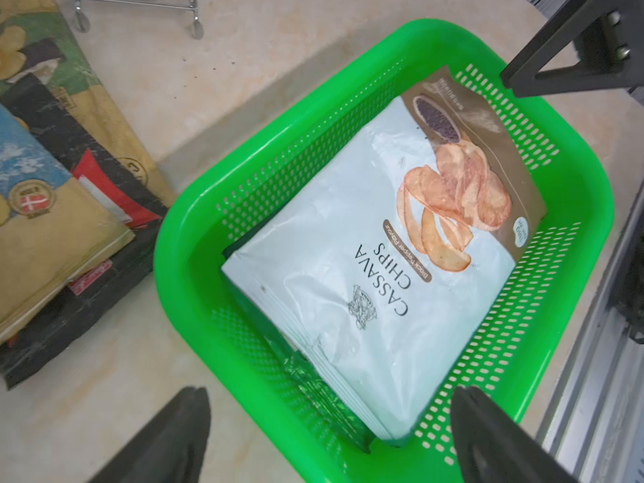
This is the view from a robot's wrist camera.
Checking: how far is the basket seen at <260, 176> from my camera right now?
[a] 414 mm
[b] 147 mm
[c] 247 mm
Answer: [c]
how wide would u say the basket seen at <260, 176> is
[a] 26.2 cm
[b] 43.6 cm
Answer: [a]
